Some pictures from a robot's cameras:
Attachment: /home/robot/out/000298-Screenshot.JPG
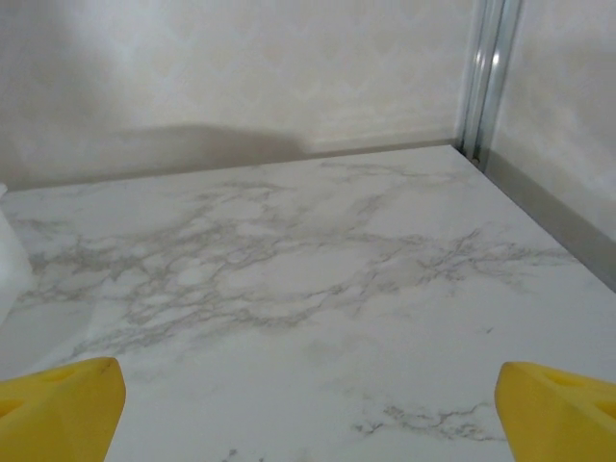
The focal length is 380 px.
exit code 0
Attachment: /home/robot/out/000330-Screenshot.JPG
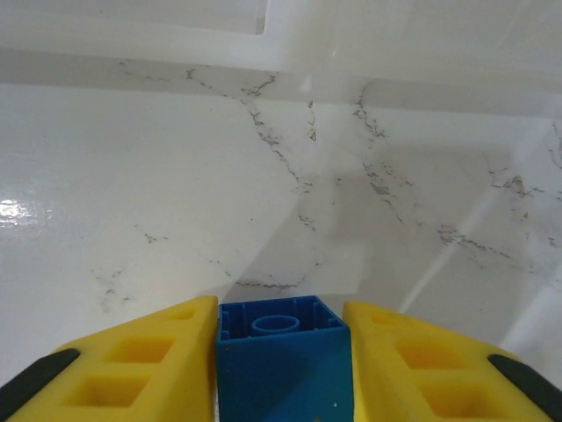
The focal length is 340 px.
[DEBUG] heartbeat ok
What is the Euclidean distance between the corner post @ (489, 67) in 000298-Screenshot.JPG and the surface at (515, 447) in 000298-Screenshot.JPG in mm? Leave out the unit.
456
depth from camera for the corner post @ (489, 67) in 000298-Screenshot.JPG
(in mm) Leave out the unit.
437
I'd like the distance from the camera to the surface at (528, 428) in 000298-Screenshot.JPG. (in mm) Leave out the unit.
81
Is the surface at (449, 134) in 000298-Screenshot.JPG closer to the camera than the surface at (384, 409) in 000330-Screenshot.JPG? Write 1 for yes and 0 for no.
0
